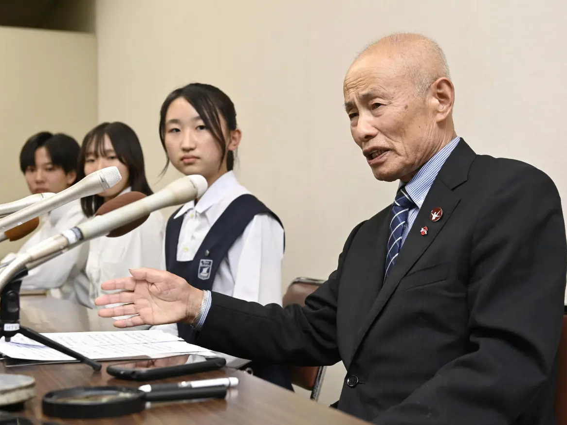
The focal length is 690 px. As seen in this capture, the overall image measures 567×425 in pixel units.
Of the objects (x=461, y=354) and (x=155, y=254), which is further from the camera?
(x=155, y=254)

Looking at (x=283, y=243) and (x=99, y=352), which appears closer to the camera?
(x=99, y=352)

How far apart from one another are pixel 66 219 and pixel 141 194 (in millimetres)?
2288

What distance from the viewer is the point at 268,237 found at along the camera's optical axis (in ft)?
6.66

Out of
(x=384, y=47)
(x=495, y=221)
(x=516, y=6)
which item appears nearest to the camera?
(x=495, y=221)

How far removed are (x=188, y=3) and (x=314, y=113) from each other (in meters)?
1.57

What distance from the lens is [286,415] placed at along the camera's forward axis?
2.66ft

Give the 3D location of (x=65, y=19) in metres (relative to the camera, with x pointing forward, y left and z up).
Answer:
(6.44, 2.04, 1.81)

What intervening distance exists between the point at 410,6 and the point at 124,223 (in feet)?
5.08

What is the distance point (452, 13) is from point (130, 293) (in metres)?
1.26

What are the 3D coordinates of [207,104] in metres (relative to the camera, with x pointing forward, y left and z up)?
(2.19, 0.24, 0.34)

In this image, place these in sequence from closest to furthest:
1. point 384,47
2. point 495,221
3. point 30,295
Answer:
point 495,221 → point 384,47 → point 30,295

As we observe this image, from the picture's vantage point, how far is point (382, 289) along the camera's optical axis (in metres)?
1.19

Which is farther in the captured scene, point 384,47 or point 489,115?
point 489,115

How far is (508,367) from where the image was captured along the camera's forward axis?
982 mm

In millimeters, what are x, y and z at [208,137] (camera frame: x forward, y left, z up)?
(2160, 235, 235)

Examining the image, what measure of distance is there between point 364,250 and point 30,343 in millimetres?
659

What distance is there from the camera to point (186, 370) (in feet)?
3.35

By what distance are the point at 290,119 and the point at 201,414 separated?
2064mm

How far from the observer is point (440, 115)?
1318 mm

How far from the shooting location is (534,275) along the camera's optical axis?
41.1 inches

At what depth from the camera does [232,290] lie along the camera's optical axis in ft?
6.57

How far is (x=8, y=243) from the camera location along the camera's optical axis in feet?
16.7
